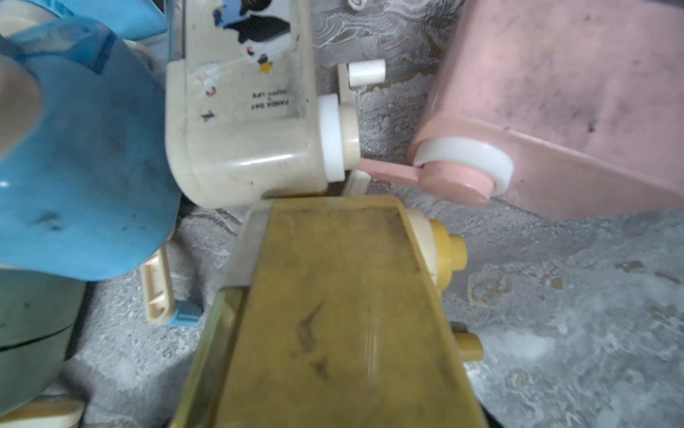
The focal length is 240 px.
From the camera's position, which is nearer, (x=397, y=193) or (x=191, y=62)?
(x=191, y=62)

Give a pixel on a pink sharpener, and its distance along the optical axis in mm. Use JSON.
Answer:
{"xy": [555, 111], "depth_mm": 71}

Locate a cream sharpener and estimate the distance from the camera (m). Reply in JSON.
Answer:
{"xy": [240, 130], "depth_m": 0.089}

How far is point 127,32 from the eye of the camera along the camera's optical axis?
0.151 meters

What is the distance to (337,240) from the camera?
7.7 centimetres

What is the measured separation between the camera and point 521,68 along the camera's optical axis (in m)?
0.074

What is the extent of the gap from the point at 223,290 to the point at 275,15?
9.8 centimetres

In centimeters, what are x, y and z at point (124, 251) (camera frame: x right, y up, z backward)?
(-8.7, -1.5, -9.9)

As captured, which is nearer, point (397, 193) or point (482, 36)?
point (482, 36)

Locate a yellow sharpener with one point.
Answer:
(333,314)

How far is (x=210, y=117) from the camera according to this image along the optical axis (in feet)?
0.299

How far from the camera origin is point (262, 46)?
0.094 metres

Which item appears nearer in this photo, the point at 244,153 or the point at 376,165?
the point at 244,153

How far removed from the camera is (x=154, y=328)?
12.9cm

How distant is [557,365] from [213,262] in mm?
175

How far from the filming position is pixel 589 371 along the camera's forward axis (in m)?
0.109

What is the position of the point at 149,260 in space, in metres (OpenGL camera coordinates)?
(-0.090, -0.023, -0.116)

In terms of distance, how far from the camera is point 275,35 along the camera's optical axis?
9.5cm

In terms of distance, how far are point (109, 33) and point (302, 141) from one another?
10.0 cm

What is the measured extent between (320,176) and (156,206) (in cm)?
7.5
